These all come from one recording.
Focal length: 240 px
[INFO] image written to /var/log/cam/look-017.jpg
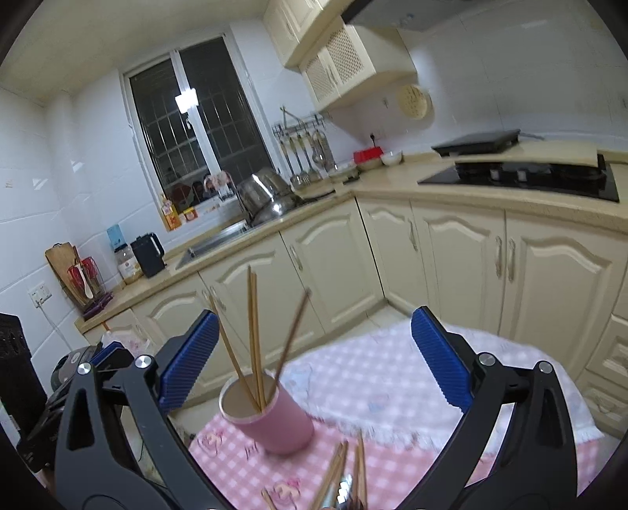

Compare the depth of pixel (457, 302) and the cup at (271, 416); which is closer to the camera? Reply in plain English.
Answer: The cup at (271, 416) is nearer.
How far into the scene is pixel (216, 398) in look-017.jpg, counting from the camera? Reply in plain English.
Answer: It's roughly 114.8 centimetres from the lens.
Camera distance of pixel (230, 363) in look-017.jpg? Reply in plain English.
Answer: Somewhere near 115.7 centimetres.
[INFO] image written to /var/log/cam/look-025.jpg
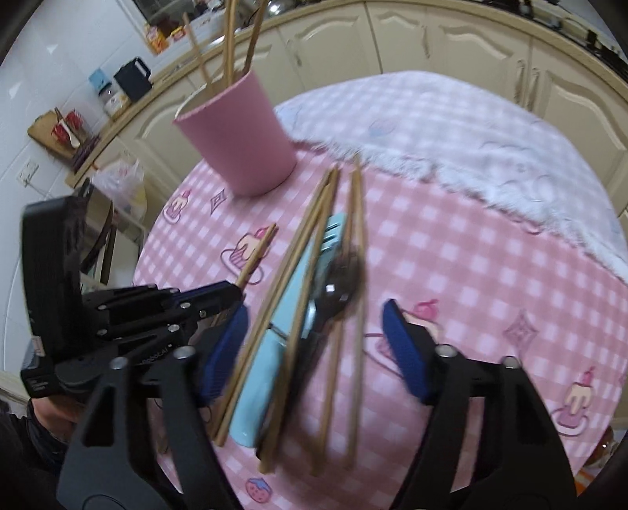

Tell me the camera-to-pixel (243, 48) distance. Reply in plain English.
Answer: 73.1 centimetres.
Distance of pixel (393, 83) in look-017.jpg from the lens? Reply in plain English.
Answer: 121.8 centimetres.
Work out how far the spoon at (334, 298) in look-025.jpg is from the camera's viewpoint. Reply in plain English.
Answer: It's about 14.5 centimetres away.
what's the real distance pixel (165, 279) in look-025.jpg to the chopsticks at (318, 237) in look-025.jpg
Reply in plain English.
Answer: It comes to 17.5 centimetres.
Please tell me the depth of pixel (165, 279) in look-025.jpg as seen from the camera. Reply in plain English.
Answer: Roughly 22.4 centimetres from the viewpoint.
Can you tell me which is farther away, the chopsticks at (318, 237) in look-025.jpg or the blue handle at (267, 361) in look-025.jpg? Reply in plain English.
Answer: My answer is the chopsticks.
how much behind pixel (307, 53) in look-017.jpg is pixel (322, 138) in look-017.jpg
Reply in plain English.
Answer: 37.5 centimetres farther.
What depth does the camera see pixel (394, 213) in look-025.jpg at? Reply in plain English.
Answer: Its depth is about 17.7 centimetres.
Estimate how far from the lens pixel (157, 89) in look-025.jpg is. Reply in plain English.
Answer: Depth: 70.8 centimetres.
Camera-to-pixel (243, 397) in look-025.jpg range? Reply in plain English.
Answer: Pixel (243, 397) in look-025.jpg sits about 13.7 centimetres away.
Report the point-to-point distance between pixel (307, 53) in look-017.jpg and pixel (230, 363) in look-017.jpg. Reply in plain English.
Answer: That's roughly 201.4 centimetres.
